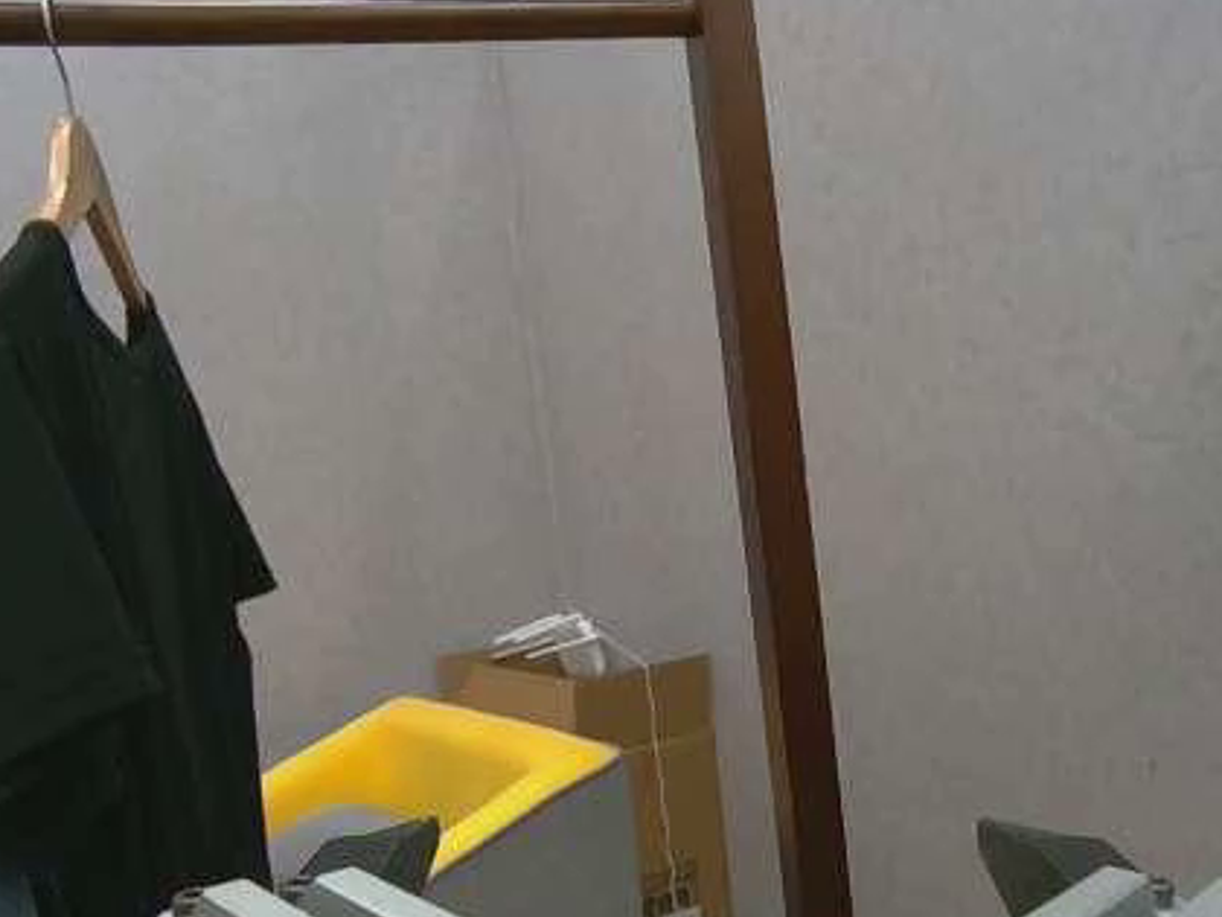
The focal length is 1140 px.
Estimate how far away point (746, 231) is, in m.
0.741
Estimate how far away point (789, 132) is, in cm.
183.7
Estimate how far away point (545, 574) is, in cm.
267.4
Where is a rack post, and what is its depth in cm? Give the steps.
Location: (781, 484)
Opposite edges: (727, 408), (799, 400)
Apparent span = sqrt((799 - 727)**2 + (408 - 400)**2) = 72 px
Physical span ~ 4.8 cm
Depth = focal length * physical span / apparent span = 1140 * 4.8 / 72 = 76.0 cm
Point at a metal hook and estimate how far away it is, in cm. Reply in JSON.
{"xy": [45, 30], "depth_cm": 63.3}
